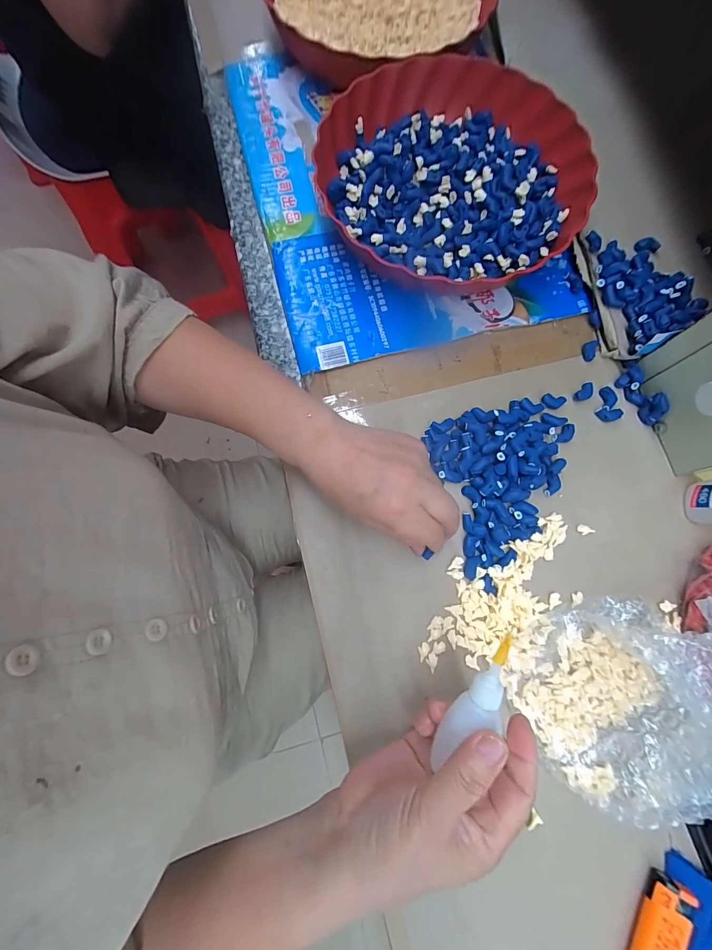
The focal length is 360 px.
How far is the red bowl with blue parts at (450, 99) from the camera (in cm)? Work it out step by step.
Edges: (314, 174), (597, 174)
True size ≈ 27.1 cm
Apparent size = 597 − 314 = 283 px
Depth = focal length × true size / apparent size = 360 × 27.1 / 283 = 34.5 cm
